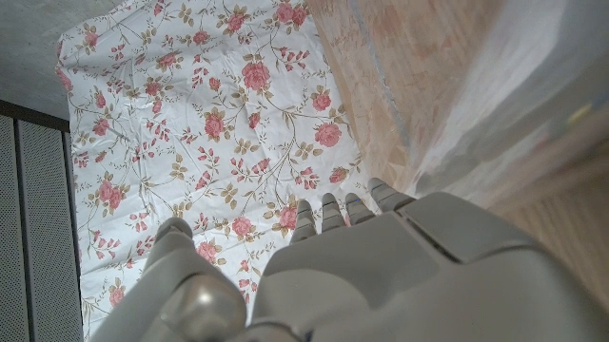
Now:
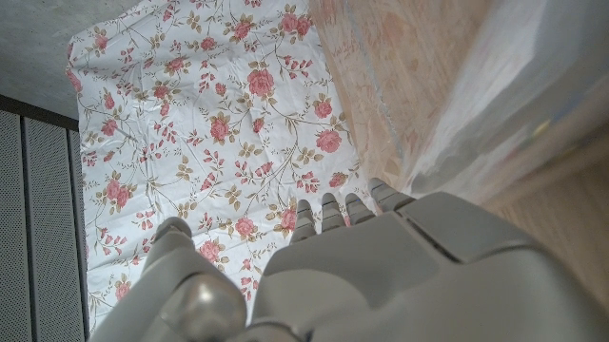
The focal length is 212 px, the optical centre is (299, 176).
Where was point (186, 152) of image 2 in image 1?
[179, 150]
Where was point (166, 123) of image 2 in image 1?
[158, 120]
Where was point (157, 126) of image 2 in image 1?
[150, 124]
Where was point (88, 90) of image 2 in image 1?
[79, 89]
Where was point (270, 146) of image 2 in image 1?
[267, 142]
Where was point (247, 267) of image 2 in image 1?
[245, 268]
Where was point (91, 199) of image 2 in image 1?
[84, 202]
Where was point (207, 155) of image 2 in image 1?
[202, 153]
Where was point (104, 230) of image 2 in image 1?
[97, 233]
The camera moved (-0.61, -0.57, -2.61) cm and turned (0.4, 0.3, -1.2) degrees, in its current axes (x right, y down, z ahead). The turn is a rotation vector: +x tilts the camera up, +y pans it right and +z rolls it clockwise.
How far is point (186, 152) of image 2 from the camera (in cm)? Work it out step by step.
Same point in image 1: (179, 150)
Lens distortion: small
Without the rotation = (179, 150) rotated by (-0.4, -0.3, 1.2) degrees = (178, 149)
Parallax in x = 178 − 186 = -8 px, too small to triangulate
Depth by eye ≈ 64.9 cm
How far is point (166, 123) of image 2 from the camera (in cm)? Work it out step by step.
Same point in image 1: (158, 120)
Lens distortion: small
Without the rotation = (158, 120) rotated by (-0.4, -0.3, 1.2) degrees = (158, 118)
Parallax in x = 158 − 166 = -8 px, too small to triangulate
Depth by eye ≈ 67.5 cm
